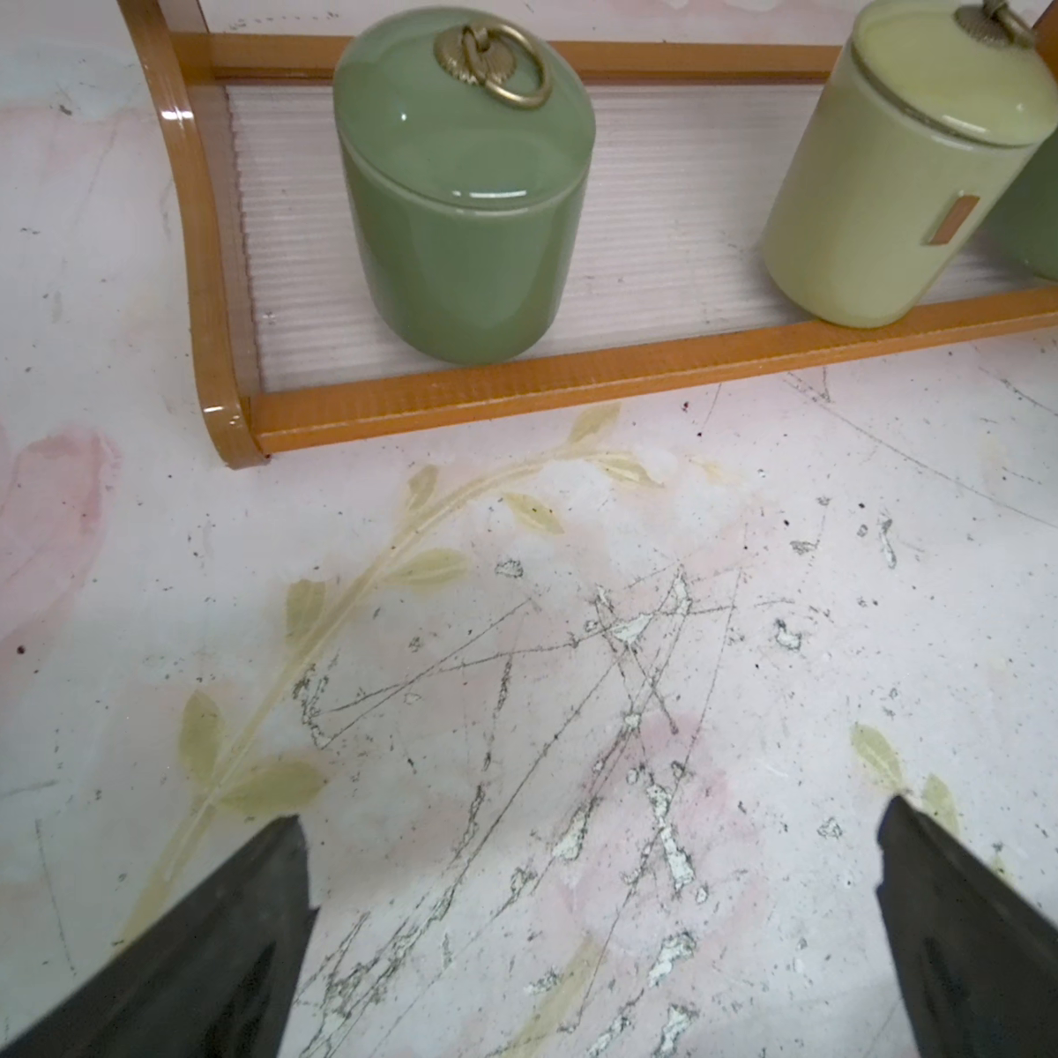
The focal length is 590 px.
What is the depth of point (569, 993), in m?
0.180
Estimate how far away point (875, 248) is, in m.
0.232
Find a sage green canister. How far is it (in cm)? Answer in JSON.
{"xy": [460, 100], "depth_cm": 15.6}
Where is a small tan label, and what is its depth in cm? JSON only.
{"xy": [965, 204], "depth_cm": 21.2}
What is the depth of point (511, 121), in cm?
16.0
